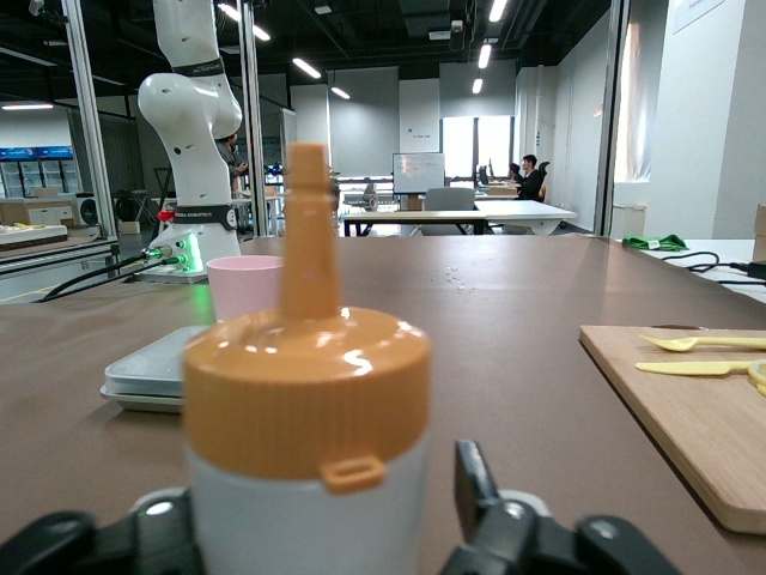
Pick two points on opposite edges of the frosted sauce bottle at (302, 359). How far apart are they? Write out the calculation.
Real size: about 4.7 cm
Endpoints: (184, 359), (429, 359)
Size in pixels = 429 - 184 = 245 px
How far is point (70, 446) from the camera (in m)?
0.353
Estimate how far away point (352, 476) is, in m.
0.074
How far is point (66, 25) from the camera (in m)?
1.564
